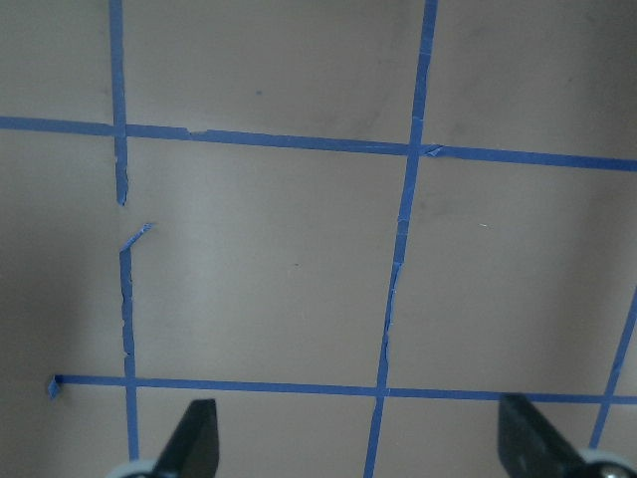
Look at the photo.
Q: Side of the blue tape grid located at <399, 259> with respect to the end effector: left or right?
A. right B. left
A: A
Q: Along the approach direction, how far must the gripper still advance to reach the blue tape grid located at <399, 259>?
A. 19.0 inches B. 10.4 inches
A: B
